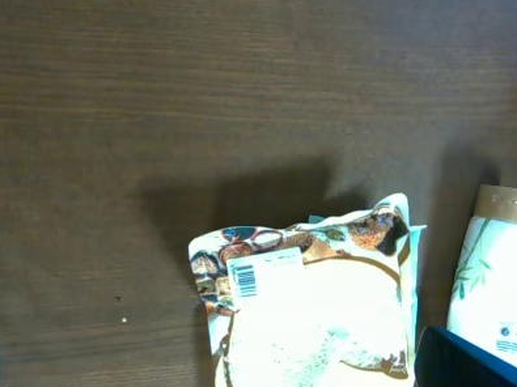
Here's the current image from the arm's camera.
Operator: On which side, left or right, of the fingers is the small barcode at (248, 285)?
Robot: right
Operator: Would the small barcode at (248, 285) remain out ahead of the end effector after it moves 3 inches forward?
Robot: yes
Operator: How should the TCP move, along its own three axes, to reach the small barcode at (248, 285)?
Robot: right 1.1 inches, down 3.9 inches, forward 6.2 inches
